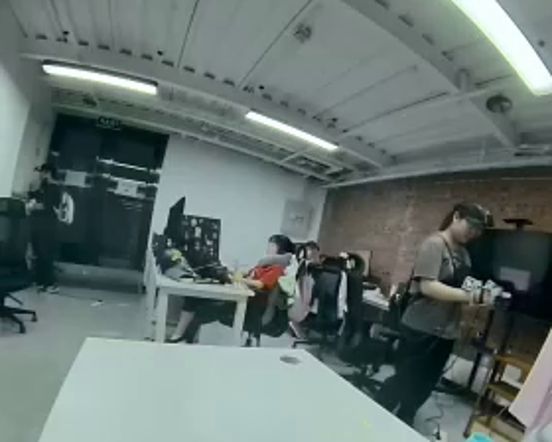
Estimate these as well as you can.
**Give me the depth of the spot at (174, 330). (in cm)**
236.5 cm.

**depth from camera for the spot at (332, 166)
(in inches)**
204.6 in.

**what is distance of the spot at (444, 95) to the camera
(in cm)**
266.8 cm.

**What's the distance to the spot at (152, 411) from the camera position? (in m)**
0.408 m.

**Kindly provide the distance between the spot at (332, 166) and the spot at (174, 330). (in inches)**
151.0 in.

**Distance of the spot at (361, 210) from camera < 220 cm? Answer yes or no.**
No.

